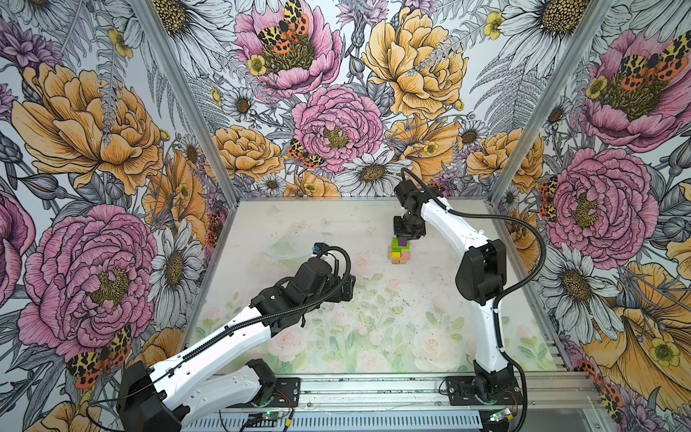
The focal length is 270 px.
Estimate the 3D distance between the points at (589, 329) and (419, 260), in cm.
52.2
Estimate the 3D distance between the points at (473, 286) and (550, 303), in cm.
56.9
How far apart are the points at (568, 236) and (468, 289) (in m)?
0.51
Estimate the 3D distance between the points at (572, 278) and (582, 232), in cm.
14.7
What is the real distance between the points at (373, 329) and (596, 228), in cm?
70.0
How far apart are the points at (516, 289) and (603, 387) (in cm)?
49.7
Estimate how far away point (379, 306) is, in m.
0.92
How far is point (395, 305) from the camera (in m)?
0.92
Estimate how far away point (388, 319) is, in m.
0.89
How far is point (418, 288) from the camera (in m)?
0.96
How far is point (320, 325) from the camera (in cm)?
87.6
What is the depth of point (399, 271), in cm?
100.8
